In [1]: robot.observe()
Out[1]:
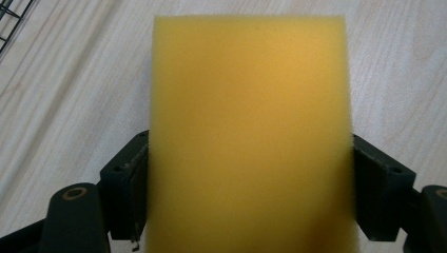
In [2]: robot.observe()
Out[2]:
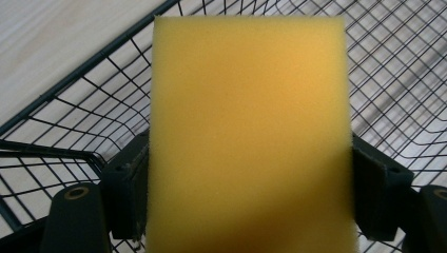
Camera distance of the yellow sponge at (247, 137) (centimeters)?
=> approximately 7 cm
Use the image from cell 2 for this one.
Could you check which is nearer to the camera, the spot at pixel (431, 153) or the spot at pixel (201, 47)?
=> the spot at pixel (201, 47)
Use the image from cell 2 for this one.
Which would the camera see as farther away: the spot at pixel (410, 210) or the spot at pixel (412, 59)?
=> the spot at pixel (412, 59)
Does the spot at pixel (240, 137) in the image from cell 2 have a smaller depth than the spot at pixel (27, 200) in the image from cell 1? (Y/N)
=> Y
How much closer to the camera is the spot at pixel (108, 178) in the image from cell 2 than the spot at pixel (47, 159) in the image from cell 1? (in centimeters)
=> 4 cm
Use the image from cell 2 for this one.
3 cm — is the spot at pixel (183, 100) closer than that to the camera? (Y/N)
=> N
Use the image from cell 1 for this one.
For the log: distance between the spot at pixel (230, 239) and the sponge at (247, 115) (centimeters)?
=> approximately 4 cm
